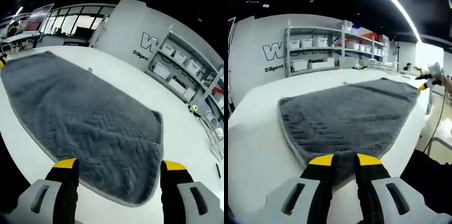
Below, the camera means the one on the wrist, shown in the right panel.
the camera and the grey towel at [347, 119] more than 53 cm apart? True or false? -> false
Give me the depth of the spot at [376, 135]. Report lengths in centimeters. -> approx. 16.6 cm
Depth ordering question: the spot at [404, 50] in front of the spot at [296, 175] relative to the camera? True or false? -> false
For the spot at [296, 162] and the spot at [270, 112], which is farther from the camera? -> the spot at [270, 112]
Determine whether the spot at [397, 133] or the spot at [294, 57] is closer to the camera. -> the spot at [397, 133]
